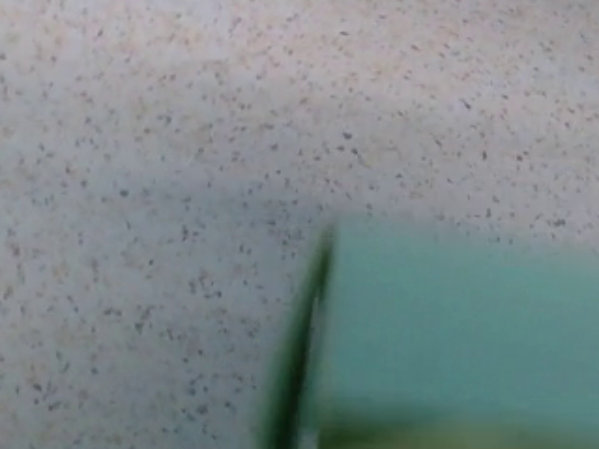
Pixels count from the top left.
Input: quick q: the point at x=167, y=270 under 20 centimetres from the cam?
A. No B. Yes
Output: A
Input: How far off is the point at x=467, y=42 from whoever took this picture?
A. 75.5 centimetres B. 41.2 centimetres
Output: B
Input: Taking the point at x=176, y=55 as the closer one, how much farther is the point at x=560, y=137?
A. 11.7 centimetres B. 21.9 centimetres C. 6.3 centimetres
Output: C
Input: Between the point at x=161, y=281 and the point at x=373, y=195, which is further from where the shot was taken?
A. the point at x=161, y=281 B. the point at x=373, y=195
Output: B
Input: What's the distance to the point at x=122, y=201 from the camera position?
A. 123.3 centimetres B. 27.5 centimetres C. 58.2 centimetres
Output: B
